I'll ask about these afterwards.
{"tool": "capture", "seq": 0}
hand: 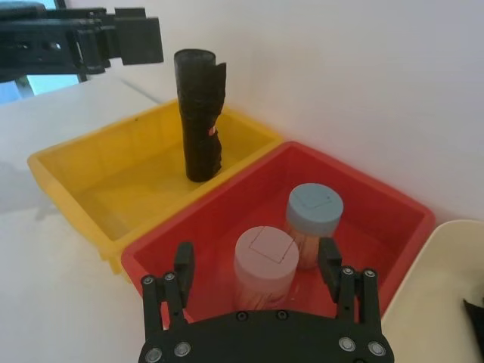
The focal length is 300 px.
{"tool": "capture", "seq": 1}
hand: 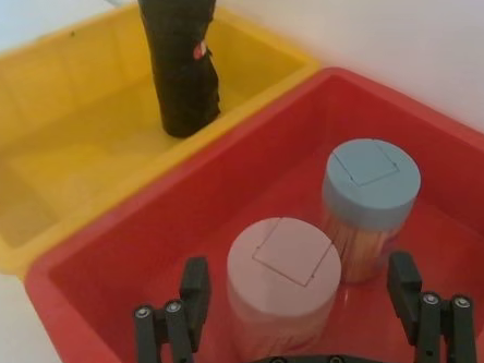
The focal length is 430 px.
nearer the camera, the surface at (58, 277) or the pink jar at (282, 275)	The pink jar at (282, 275)
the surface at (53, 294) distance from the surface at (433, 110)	226 mm
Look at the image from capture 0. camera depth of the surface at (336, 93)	297 mm
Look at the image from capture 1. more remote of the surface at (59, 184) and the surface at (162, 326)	The surface at (59, 184)
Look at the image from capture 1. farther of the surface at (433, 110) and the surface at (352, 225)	The surface at (433, 110)
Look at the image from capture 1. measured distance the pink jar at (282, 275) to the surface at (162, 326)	46 mm
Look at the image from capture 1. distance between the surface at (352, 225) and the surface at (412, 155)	106 mm
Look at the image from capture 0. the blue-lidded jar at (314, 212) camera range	237 mm
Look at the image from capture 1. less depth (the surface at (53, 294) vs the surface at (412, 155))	The surface at (53, 294)
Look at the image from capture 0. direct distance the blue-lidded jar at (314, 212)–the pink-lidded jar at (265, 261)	61 mm
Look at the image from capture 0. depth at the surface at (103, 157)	357 mm
